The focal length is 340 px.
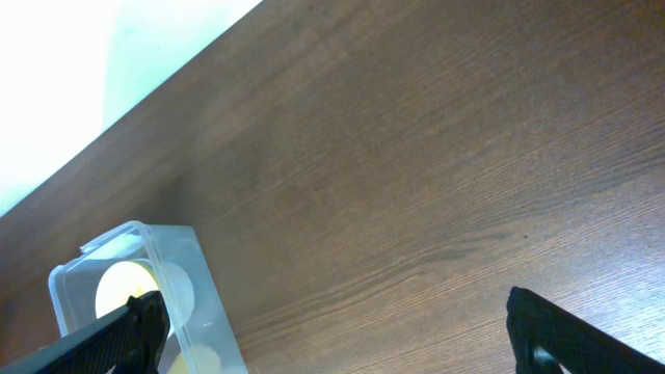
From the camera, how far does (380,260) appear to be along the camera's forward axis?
1.292ft

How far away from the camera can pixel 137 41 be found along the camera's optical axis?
17.45 inches

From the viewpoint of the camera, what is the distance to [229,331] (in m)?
0.455

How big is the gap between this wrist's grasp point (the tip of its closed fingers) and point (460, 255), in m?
0.307

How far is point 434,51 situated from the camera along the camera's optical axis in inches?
15.20

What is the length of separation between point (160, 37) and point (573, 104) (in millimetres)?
504

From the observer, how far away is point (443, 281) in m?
0.369

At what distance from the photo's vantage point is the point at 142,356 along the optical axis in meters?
0.086

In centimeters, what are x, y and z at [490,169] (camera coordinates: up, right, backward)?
(1.7, 17.2, -35.8)

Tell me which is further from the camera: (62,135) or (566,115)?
(62,135)

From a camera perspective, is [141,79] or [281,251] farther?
[141,79]

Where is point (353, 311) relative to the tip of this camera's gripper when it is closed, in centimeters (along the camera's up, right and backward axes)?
(-11.5, 2.9, -30.7)

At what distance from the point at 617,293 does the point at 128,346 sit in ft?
1.317

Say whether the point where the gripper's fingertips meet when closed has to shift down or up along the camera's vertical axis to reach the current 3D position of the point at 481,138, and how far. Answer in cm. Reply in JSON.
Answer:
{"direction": "up", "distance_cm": 8.6}

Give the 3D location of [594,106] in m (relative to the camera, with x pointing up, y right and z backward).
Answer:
(0.078, 0.262, -0.329)

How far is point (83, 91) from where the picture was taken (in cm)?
48.0

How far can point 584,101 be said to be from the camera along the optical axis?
0.332 m

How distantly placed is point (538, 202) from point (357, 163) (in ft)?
0.645

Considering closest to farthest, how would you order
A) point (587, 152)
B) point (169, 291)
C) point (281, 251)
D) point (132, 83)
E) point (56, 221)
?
1. point (587, 152)
2. point (169, 291)
3. point (281, 251)
4. point (132, 83)
5. point (56, 221)

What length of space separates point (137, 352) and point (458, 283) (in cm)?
34.2

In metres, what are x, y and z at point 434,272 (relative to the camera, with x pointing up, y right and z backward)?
(-0.096, 0.117, -0.372)

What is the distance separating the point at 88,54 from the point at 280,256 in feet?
1.179

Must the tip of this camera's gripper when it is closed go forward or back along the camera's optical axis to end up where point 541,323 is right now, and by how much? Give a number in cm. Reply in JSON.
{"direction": "back", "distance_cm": 1.9}

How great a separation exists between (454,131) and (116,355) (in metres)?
0.365

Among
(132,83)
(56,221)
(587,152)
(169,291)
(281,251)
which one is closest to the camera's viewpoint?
(587,152)

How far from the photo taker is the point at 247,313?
1.481 ft
